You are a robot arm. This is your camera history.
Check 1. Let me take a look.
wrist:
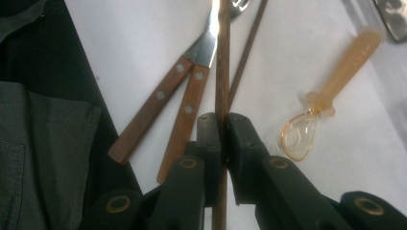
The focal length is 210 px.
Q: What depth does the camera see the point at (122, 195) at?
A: ~2.3 inches
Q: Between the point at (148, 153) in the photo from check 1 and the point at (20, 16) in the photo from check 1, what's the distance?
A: ~9.6 inches
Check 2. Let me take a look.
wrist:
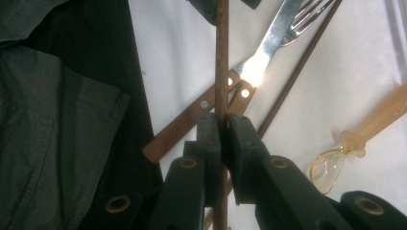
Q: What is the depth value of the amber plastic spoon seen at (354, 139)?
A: ~6.8 inches
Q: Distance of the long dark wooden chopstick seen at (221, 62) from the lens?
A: ~3.5 inches
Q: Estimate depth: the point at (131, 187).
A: ~8.8 inches
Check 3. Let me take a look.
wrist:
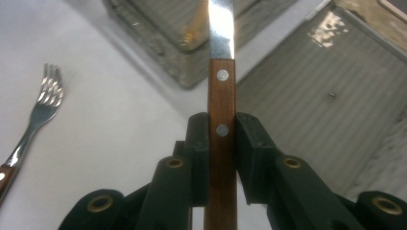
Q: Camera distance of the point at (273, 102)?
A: ~9.4 inches
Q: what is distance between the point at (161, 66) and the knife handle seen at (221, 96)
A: ~6.6 inches
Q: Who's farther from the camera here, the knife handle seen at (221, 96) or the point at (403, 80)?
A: the point at (403, 80)
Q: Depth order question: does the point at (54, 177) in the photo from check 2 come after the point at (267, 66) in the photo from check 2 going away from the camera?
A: yes
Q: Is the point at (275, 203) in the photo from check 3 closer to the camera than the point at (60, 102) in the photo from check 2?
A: yes
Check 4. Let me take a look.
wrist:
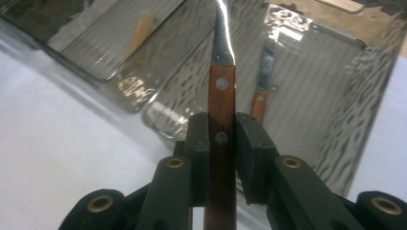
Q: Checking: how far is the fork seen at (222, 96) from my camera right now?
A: ~3.4 inches
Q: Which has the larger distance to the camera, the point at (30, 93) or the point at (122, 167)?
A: the point at (30, 93)
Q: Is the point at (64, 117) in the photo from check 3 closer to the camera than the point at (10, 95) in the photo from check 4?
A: yes
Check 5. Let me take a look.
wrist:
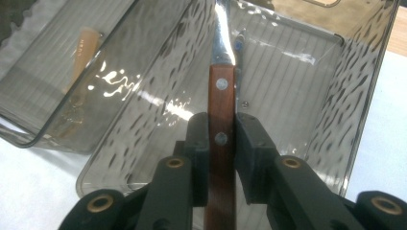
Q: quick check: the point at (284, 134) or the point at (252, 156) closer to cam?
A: the point at (252, 156)
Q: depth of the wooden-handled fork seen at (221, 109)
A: ~3.4 inches
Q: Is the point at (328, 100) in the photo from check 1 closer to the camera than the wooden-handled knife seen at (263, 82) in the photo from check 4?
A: yes
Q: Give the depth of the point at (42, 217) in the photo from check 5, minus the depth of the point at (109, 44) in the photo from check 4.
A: -3.4 inches
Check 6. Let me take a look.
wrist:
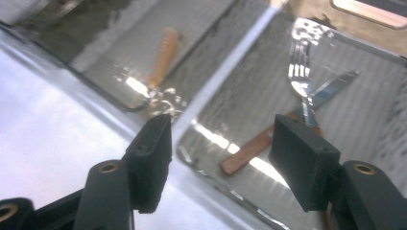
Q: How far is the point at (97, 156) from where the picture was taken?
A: ~9.2 inches
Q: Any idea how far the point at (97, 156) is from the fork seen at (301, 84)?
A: ~9.9 inches
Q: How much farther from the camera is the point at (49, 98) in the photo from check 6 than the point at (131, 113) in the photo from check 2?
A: 1.4 inches
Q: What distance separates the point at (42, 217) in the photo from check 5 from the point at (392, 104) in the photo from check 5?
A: ~14.9 inches
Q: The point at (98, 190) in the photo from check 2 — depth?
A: ~8.8 inches
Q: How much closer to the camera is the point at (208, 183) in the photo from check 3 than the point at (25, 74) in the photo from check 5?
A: 6.8 inches
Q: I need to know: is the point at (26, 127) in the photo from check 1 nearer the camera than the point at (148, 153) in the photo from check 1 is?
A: no
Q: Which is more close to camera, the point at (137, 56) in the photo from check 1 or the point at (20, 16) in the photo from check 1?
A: the point at (137, 56) in the photo from check 1
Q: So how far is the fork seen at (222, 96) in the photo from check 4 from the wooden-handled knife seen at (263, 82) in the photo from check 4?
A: ~7.3 inches
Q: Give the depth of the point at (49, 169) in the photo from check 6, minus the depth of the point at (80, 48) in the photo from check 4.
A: -2.1 inches
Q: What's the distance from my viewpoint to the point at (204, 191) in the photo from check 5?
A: ~2.8 inches
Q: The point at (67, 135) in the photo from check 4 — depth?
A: ~9.4 inches
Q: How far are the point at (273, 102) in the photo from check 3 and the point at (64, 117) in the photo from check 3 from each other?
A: ~9.0 inches
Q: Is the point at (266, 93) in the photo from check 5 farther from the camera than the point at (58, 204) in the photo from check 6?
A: yes
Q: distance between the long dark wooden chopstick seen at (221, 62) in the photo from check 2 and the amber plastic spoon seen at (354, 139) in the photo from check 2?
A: ~6.0 inches
